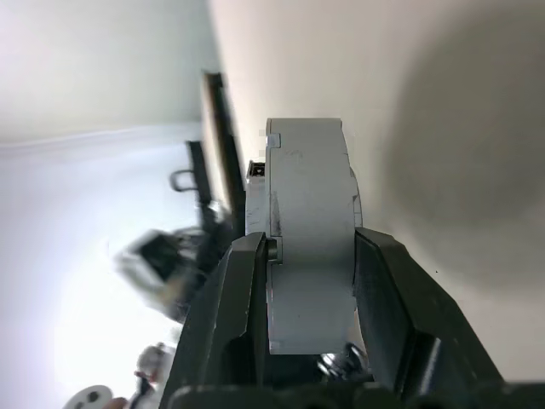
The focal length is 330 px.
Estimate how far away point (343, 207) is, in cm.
9.3
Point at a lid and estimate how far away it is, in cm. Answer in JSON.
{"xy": [308, 179], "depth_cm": 9.8}
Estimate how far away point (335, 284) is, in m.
0.094
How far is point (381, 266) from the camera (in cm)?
7.4
